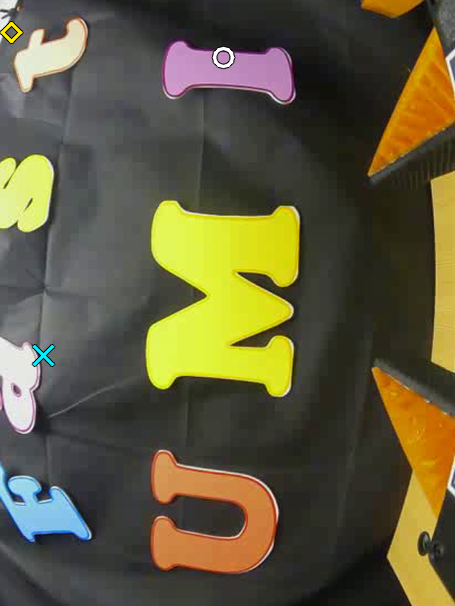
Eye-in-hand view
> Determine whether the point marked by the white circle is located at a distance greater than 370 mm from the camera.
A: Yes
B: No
A
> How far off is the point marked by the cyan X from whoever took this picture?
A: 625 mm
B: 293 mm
A
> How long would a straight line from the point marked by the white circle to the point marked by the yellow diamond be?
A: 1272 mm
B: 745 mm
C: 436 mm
B
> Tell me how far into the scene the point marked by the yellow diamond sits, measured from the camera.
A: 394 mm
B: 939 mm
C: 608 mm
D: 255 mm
C
